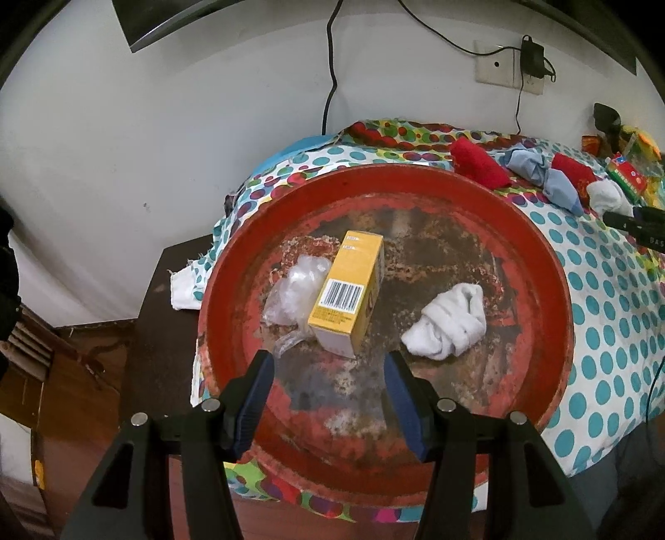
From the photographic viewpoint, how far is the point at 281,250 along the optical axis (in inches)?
10.85

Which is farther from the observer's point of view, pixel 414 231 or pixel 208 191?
pixel 208 191

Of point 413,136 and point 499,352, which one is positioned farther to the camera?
point 413,136

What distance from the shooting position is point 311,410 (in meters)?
0.177

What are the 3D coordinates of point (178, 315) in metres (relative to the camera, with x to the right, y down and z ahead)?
(-0.299, 0.059, 0.447)

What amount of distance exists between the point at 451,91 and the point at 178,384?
2.284 ft

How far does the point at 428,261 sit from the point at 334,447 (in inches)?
7.20

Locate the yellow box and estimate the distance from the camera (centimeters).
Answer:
(347, 293), 17.0 centimeters

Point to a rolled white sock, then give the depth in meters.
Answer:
[451, 320], 0.158 meters

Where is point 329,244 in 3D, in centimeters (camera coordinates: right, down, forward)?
(0.2, -4.5, 26.8)

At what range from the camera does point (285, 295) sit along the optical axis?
192 mm

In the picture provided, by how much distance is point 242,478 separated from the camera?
15.2cm

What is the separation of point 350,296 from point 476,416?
0.114 meters

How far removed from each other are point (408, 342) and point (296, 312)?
84 mm

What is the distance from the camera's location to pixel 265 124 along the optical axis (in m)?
0.371

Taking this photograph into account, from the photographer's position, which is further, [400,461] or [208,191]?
[208,191]

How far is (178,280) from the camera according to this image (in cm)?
49.9

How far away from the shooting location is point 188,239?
585mm

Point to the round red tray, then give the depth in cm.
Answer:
(540, 266), 17.9 cm

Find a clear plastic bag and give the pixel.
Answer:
(293, 291)

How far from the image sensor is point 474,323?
15.2 centimetres
